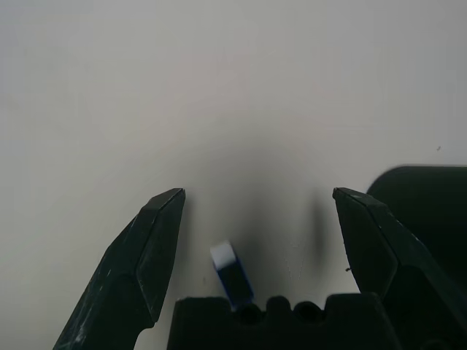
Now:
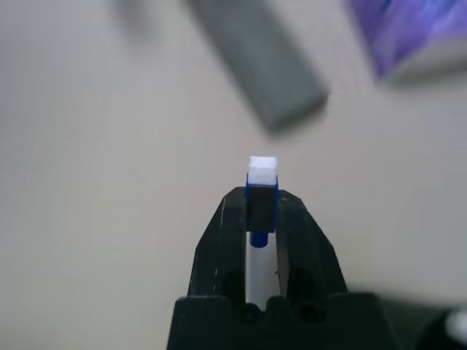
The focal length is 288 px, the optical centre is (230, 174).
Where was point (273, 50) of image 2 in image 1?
out of view
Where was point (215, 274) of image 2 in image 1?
on the gripper
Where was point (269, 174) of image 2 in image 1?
moved
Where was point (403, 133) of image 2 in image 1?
out of view
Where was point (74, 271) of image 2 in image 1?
[82, 113]
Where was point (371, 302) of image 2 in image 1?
on the gripper
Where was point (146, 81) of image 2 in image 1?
out of view
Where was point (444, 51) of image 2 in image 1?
out of view
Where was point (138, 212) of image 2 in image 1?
[178, 36]
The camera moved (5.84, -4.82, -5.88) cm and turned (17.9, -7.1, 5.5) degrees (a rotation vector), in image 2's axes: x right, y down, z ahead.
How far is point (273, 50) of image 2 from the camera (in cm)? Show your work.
Match in image 1: out of view, so can't triangulate
Depth ≈ 24.1 cm
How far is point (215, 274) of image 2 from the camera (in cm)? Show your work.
Match in image 1: it moves with the camera, so can't triangulate
Depth ≈ 7.8 cm
